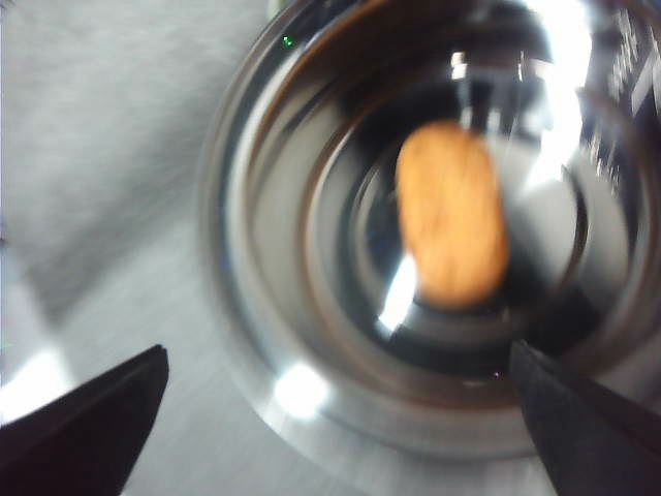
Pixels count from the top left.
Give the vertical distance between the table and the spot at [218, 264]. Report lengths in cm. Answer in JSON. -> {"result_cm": 13.1}
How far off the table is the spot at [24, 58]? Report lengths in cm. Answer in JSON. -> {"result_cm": 0.0}
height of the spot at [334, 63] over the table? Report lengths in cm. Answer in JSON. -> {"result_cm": 11.5}
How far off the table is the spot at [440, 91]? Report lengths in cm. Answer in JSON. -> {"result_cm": 6.9}
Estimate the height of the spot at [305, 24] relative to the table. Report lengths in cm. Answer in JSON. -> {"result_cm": 13.6}
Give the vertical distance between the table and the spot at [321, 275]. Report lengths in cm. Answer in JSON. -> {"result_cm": 5.8}
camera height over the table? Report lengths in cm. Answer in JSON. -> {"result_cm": 31.6}
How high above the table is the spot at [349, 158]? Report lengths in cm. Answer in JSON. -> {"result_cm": 7.3}
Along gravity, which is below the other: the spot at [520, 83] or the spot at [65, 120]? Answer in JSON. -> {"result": "spot at [65, 120]"}
